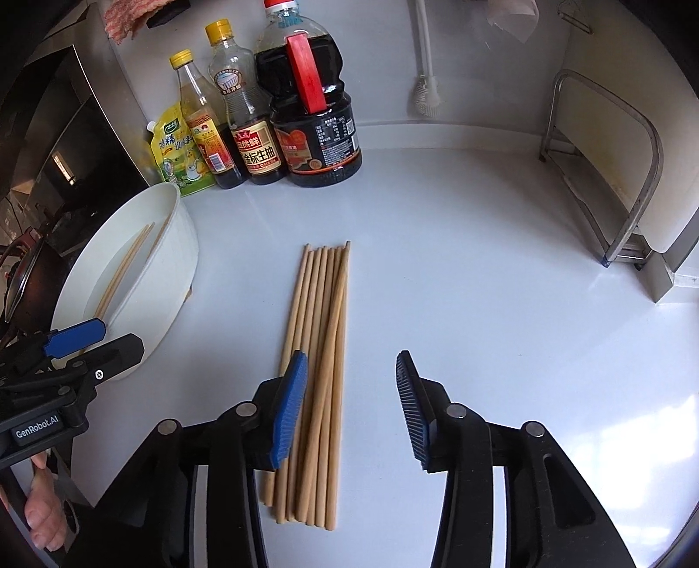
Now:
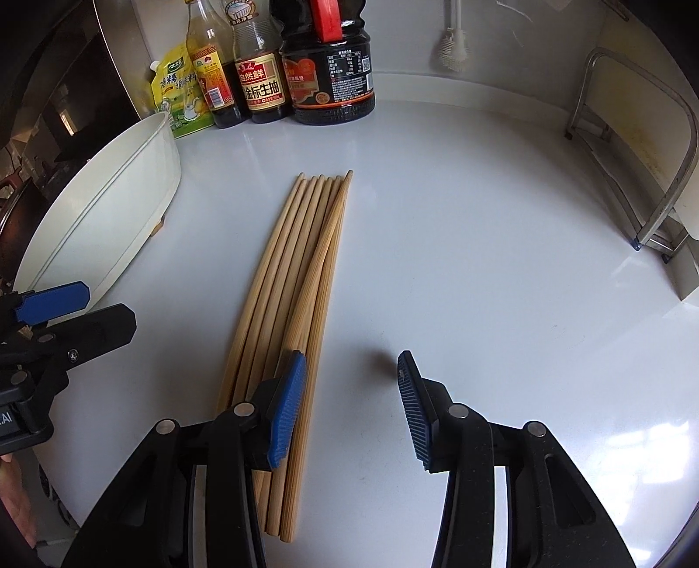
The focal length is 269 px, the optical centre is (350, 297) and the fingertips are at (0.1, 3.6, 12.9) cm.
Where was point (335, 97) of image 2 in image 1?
[326, 163]
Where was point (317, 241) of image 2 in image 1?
[330, 307]
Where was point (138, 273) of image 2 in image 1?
[178, 332]
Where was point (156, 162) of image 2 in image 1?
[178, 240]
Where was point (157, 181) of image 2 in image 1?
[181, 256]
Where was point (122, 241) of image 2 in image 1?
[162, 310]
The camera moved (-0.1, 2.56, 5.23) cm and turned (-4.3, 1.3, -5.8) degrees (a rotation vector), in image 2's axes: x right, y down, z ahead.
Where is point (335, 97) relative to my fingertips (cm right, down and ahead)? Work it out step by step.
Same point in image 1: (326, 163)
Lens distortion: too large to triangulate
Depth by eye ≈ 22.7 cm
Right of the camera ≈ -1.7 cm
Down from the camera ≈ -21.1 cm
From the fingertips = (right, down, depth) - fingertips = (-1.7, -21.1, 22.7) - (0.1, 3.6, 12.9) = (-1.8, -24.7, 9.8) cm
Between the fingers? no
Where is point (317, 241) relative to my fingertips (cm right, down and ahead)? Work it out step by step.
Same point in image 1: (330, 307)
Lens distortion: small
Corrected for the turn = (330, 307) rotated by (4.3, -1.3, 5.8) degrees = (324, 284)
Disparity in y = 284 - 241 = 43 px
Pixels from centre = 284 - 297 = -13 px
Depth = (focal length · move down - pixels from centre · move ahead) / disparity = (269 · 2.56 - (-13) · 5.23) / 43 = (688.64 - (-67.99)) / 43 = 756.63 / 43 = 17.6 cm
Right of the camera = (x - centre x) · depth / focal length = (317 - 350) · 17.6 / 269 = -2.2 cm
Down from the camera = (y - centre y) · depth / focal length = (241 - 297) · 17.6 / 269 = -3.7 cm
From the fingertips = (right, down, depth) - fingertips = (-2.2, -3.7, 17.6) - (0.1, 3.6, 12.9) = (-2.3, -7.3, 4.7) cm
Between the fingers? no
